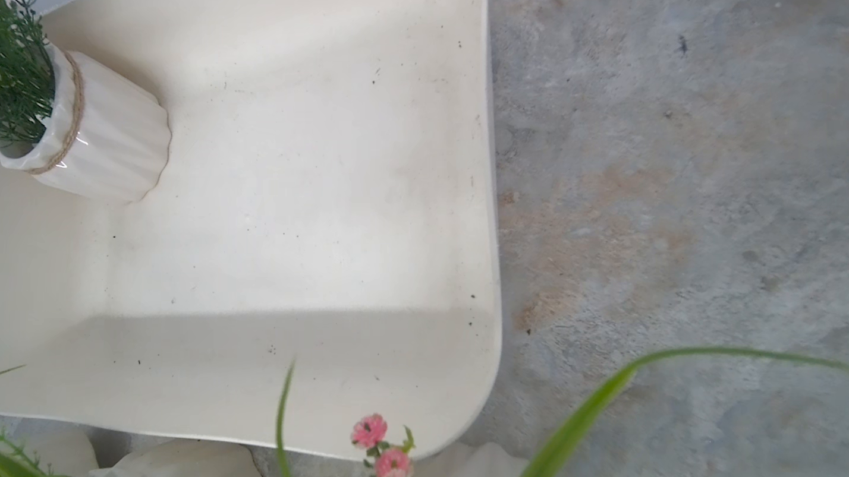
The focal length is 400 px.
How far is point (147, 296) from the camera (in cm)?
31.2
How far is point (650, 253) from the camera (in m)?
0.199
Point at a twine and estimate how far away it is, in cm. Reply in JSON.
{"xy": [77, 75], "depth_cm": 25.5}
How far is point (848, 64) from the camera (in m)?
0.178
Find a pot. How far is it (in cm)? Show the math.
Pixel: (101, 151)
Endpoints: (60, 189), (122, 76)
Size in pixels = √((122 - 60)² + (189 - 76)²) = 129 px
Real size ≈ 8.5 cm
Depth = focal length × real size / size in pixels = 400 × 8.5 / 129 = 26.4 cm
